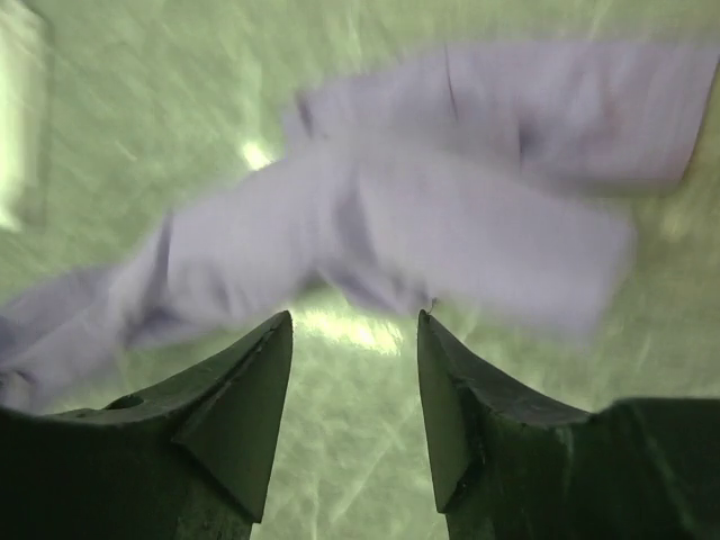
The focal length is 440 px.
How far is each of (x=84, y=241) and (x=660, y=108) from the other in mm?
545

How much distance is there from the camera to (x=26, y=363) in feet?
1.195

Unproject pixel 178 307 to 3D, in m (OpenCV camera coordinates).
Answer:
(-0.168, 0.035, 0.388)

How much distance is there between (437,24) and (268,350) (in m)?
0.319

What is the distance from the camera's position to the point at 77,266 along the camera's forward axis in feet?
1.580

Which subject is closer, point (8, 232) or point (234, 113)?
point (234, 113)

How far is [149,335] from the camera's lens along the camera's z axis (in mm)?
414

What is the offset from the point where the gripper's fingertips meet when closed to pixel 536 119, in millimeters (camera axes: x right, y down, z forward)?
(124, -124, 162)

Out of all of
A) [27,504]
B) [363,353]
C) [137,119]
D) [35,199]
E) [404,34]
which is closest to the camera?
[27,504]

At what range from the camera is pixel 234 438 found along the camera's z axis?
0.088m

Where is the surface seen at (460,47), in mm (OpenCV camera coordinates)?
(70, -168, 335)

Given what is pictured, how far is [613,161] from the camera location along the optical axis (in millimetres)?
319

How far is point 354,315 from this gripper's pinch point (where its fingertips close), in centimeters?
24.8

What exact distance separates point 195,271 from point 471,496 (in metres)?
0.338

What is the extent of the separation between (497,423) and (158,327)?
0.408m

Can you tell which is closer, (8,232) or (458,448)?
(458,448)

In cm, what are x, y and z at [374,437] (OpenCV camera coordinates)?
(0.5, 15.7, 40.9)

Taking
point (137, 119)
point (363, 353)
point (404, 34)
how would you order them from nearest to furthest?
point (404, 34), point (363, 353), point (137, 119)

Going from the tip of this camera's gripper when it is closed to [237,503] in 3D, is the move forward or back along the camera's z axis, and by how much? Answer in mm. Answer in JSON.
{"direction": "back", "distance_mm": 59}

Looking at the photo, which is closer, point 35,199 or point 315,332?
point 315,332

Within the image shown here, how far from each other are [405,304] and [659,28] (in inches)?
10.55

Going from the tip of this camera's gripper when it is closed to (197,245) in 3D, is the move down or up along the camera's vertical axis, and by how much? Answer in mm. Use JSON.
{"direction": "up", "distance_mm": 37}

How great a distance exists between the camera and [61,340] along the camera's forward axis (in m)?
0.376

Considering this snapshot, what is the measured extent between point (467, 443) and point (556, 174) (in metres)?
0.294

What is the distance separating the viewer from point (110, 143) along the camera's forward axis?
445 millimetres

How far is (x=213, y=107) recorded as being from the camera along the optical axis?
16.00 inches

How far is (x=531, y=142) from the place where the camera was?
1.039ft
